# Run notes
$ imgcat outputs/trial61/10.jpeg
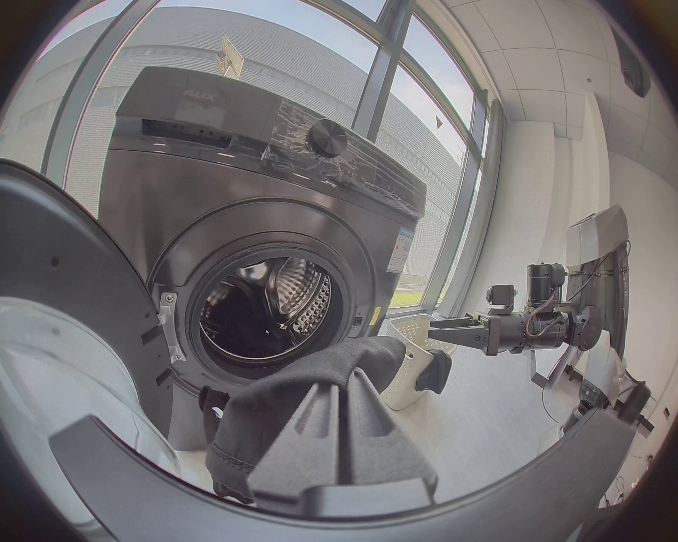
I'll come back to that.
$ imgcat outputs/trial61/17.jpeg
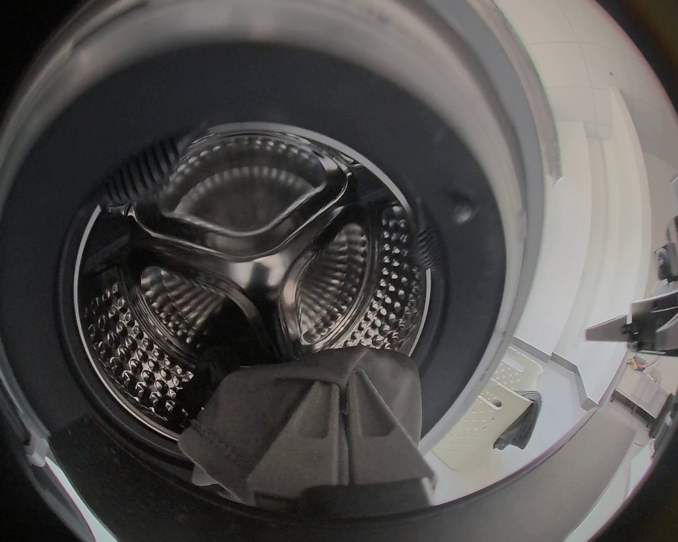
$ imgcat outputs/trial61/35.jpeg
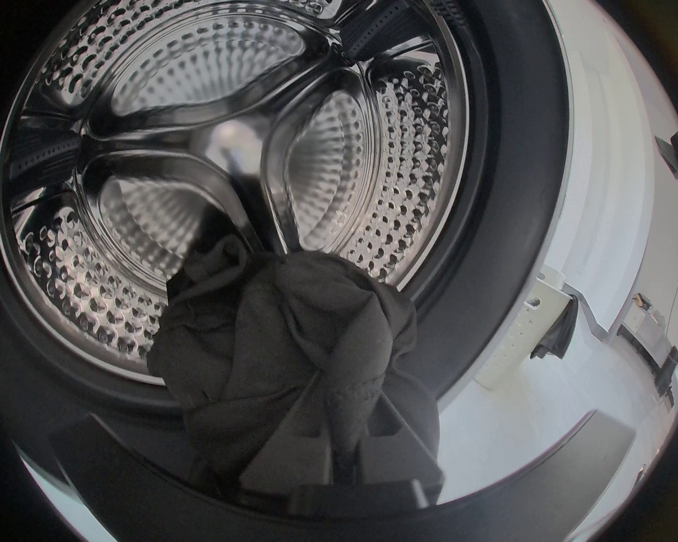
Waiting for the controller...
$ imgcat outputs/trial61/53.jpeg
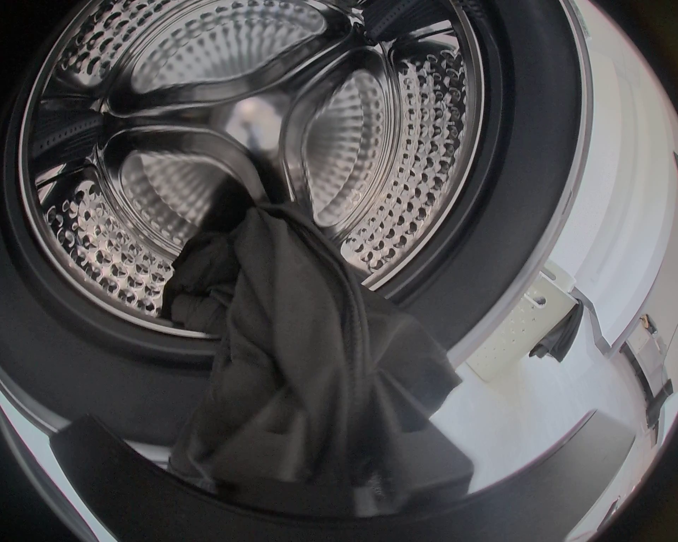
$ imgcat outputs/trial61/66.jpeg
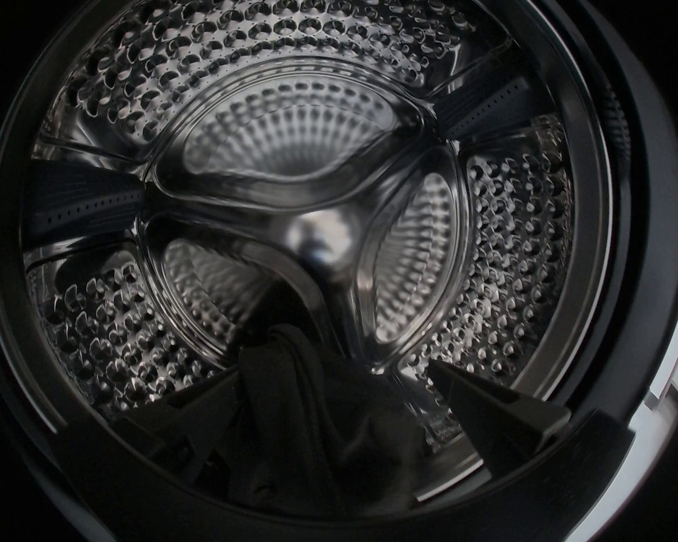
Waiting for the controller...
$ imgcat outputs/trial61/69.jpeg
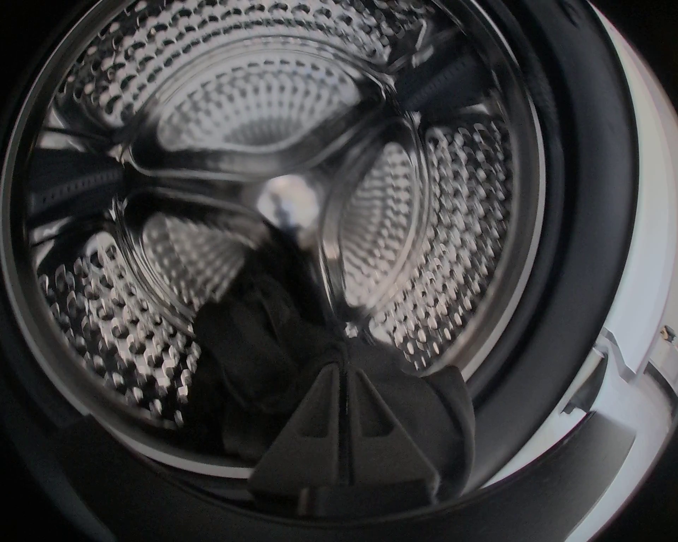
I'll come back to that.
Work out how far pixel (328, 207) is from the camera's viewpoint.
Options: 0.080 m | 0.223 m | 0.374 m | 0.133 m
0.223 m
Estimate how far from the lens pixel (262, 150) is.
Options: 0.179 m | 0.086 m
0.179 m
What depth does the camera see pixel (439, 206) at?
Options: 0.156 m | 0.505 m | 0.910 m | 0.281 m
0.281 m
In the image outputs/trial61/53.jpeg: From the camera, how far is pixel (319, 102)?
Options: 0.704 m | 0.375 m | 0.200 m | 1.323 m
0.200 m
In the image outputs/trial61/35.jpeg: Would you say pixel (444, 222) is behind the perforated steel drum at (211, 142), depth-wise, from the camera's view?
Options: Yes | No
No
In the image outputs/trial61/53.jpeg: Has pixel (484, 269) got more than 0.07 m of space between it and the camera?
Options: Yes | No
Yes
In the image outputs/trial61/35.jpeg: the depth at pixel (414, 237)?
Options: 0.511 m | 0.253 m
0.253 m
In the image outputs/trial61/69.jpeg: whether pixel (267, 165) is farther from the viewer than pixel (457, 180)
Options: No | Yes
No
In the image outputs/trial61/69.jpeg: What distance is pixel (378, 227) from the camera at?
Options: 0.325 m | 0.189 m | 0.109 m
0.325 m
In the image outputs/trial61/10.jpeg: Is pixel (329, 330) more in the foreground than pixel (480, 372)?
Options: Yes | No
Yes
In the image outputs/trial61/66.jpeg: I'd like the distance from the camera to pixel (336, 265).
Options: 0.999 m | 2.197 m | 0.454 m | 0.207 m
0.207 m
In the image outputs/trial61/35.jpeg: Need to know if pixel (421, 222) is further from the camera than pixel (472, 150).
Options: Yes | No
Yes
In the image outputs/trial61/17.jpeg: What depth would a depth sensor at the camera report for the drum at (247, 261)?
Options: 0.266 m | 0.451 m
0.266 m
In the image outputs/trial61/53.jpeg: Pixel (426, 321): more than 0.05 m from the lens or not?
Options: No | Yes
Yes
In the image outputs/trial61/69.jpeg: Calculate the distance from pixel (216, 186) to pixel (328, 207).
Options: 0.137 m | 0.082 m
0.137 m
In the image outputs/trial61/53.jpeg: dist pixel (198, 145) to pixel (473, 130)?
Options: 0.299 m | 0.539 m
0.299 m
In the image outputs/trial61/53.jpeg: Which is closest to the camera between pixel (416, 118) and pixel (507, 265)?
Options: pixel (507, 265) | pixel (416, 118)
pixel (507, 265)
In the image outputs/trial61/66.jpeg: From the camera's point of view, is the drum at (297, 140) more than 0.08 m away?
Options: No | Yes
Yes
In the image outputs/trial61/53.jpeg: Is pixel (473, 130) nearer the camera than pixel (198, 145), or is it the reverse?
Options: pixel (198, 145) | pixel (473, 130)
pixel (473, 130)
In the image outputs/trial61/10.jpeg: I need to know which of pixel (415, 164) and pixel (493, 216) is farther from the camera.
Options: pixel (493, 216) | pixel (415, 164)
pixel (493, 216)
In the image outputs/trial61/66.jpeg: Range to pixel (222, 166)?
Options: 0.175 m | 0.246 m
0.175 m
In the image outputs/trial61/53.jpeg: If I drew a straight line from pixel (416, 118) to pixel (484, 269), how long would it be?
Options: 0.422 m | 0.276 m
0.276 m
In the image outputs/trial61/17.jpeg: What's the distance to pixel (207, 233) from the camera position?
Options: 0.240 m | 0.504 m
0.240 m
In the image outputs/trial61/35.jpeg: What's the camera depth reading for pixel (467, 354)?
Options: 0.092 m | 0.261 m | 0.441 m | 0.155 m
0.092 m
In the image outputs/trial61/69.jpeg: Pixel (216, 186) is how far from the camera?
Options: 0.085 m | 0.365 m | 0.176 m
0.176 m
